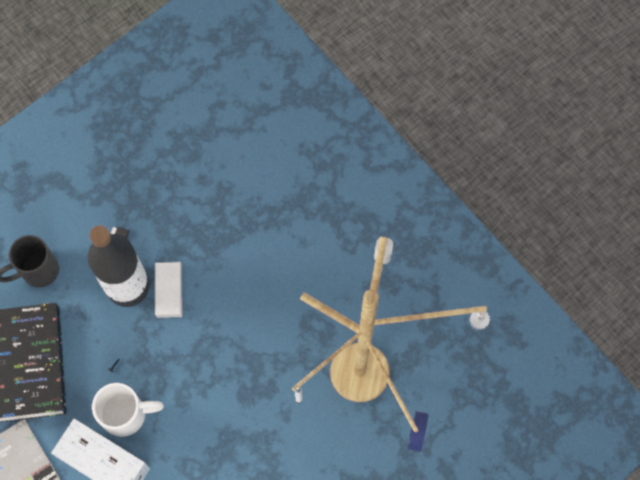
The camera sees the mug at (31, 262) at a depth of 2.2 metres.
The z-distance from the camera to the box at (97, 455) is 2.1 metres.
Along the camera's viewing axis, the spot at pixel (43, 461) is 2.1 metres out.
Measured from the camera, the spot at pixel (358, 353) is 2.0 metres away.
The Euclidean distance from the spot at pixel (43, 461) to the mug at (31, 262) measures 0.3 metres.
